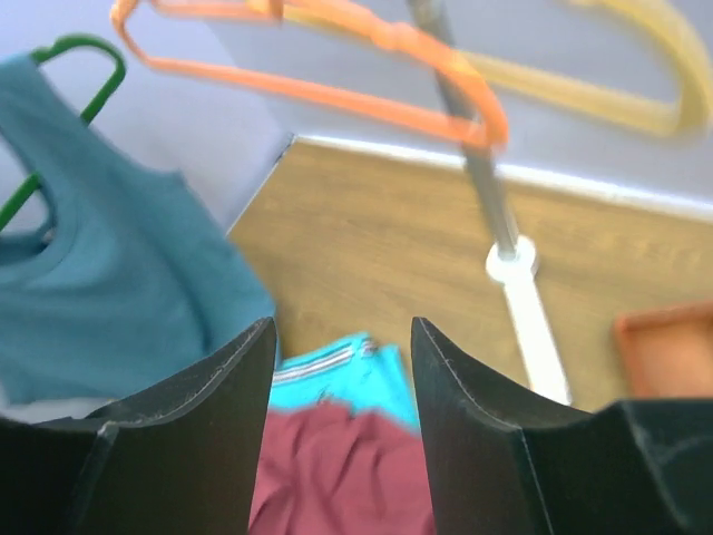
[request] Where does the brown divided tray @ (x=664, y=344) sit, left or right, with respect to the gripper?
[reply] Right, no doubt.
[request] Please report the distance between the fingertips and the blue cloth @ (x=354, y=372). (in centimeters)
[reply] The gap is 39.7 centimeters.
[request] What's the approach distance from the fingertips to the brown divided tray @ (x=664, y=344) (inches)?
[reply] Approximately 5.6 inches.
